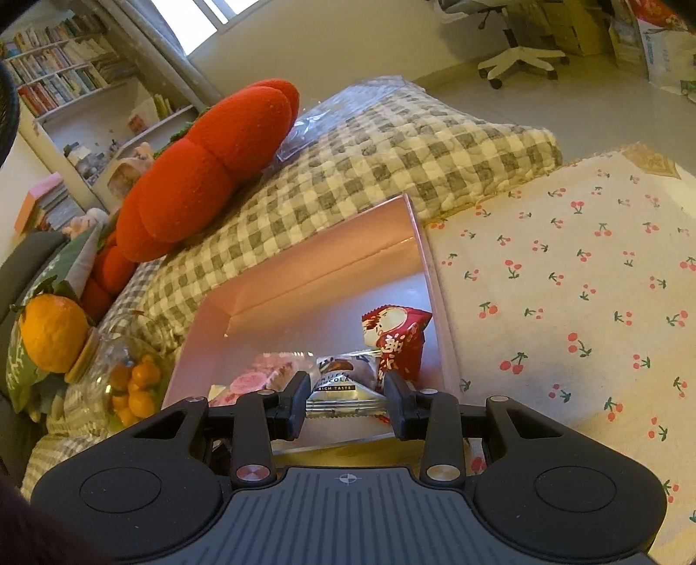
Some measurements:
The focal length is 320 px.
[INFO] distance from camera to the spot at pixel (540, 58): 112.2 cm.
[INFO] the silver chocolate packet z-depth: 13.0 cm.
